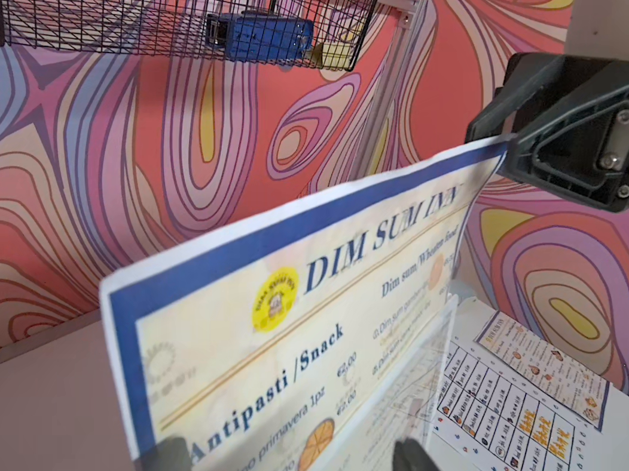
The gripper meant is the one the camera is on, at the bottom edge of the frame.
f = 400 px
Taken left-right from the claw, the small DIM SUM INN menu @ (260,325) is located 0.3 inches left.
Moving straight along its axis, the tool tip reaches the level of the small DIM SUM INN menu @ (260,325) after 0.6 inches.
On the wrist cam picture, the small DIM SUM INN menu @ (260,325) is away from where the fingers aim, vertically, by 1.0 inches up.
